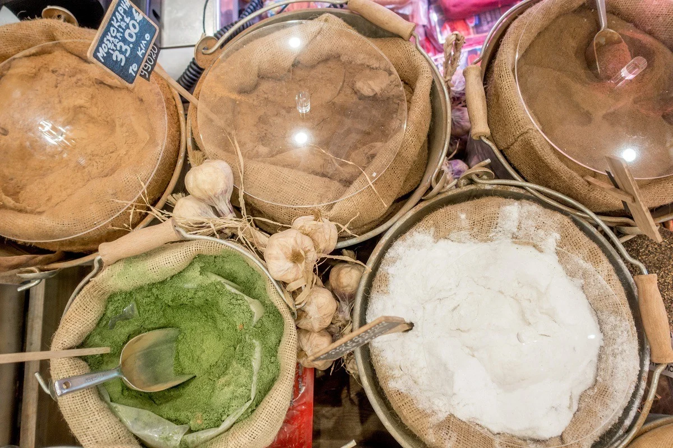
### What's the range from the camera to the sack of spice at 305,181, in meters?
It's roughly 0.707 meters from the lens.

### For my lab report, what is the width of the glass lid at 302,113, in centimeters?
The glass lid at 302,113: about 30.1 centimeters.

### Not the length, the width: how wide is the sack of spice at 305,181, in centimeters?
Best guess: 32.4 centimeters.

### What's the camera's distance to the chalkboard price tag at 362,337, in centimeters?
About 53.6 centimeters from the camera.

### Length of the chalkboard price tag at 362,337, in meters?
Approximately 0.111 meters.

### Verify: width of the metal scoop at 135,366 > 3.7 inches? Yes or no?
no

